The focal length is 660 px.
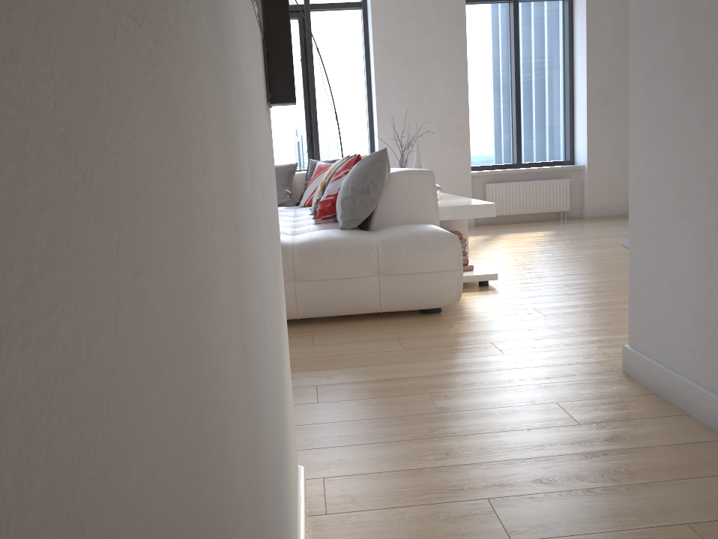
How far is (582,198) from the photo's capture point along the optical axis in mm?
7516

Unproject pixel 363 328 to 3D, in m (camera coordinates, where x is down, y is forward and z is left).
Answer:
(0.28, 3.18, -0.02)

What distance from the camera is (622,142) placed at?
733 cm

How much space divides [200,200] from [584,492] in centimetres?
145

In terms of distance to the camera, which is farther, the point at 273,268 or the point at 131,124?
the point at 273,268

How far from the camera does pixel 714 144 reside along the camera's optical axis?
1768 millimetres

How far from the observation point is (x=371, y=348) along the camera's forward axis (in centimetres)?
283

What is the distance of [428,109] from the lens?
7087 mm

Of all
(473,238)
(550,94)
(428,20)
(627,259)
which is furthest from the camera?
(550,94)

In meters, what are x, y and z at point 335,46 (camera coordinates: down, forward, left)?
(-2.48, 7.35, 0.26)

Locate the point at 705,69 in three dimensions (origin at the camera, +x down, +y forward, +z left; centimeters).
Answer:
(-54, 178, -93)

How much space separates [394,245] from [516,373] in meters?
1.05

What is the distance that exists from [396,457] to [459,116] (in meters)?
5.84

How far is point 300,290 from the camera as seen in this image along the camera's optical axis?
3.23 metres

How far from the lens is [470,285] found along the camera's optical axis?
161 inches

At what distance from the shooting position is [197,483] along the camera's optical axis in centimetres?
29

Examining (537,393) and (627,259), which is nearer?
(537,393)

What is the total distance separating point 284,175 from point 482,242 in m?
1.89

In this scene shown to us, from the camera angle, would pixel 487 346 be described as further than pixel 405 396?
Yes

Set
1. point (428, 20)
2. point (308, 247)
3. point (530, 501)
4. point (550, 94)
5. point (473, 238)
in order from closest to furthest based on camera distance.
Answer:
point (530, 501) → point (308, 247) → point (473, 238) → point (428, 20) → point (550, 94)

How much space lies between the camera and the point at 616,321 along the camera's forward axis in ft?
9.94

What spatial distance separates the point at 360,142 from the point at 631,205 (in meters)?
5.51

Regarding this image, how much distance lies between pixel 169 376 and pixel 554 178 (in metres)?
7.65
